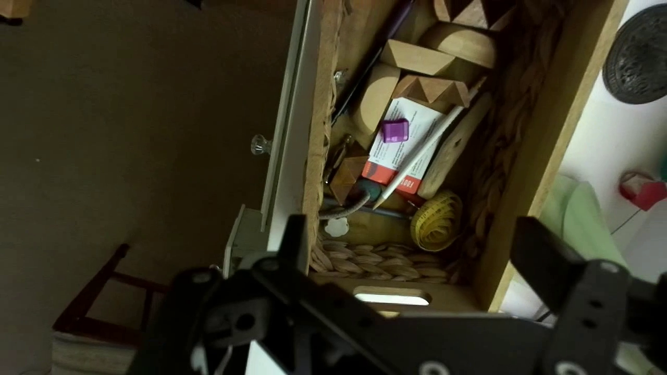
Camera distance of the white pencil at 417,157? 398 millimetres
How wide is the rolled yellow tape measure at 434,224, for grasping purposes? 70 millimetres
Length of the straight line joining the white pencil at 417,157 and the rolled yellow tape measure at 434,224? 79 millimetres
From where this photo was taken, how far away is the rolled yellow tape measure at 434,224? 420 millimetres
